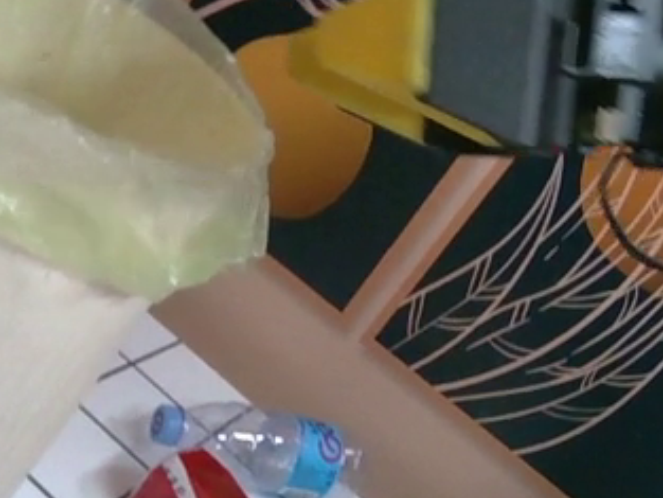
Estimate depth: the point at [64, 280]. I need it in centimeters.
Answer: 34
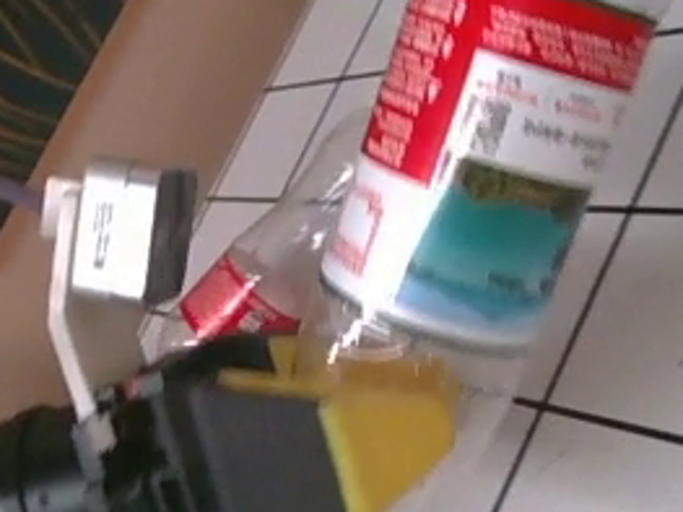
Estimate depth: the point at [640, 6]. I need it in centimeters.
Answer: 26
